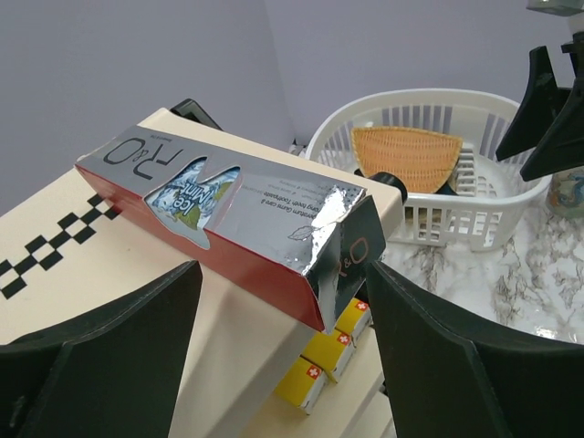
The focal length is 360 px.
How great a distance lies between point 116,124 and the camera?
0.504 m

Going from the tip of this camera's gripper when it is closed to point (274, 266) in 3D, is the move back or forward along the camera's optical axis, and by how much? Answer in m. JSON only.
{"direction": "back", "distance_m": 0.019}

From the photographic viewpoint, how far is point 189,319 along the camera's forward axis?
13.9cm

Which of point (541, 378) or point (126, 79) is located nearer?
point (541, 378)

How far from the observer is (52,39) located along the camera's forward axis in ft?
1.360

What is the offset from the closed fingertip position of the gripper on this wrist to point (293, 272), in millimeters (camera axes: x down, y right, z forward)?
(-2, 6, -25)

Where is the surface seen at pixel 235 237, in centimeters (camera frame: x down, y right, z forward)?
(0.6, -2.3, 14.2)

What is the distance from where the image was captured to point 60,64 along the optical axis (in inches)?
16.78

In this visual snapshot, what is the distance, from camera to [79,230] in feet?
0.788

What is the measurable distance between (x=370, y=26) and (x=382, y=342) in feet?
2.531

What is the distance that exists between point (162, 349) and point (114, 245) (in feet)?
0.443

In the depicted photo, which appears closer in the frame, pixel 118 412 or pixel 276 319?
pixel 118 412

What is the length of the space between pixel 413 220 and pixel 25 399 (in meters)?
0.613

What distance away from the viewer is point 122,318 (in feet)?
0.289

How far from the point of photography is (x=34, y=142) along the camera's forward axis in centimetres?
41.2

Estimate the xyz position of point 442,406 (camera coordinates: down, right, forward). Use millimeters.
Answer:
(36, 29, 70)

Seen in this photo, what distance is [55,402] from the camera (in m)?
0.064

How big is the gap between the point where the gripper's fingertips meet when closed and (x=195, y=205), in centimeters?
5.0

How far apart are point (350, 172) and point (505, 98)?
35.2cm

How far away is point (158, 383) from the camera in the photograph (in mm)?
108

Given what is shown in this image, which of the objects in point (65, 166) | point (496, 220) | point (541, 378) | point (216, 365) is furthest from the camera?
point (496, 220)

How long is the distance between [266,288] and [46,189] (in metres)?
0.227

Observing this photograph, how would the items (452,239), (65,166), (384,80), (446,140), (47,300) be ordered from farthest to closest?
(384,80) > (446,140) > (452,239) > (65,166) > (47,300)

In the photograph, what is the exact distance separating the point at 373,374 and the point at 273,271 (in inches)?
9.51

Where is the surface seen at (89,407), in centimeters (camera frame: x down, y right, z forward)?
(3.9, -4.3, 7.4)

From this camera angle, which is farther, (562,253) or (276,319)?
(562,253)

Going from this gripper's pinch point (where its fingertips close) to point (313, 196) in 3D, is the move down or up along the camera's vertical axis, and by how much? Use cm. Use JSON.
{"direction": "up", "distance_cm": 3.0}
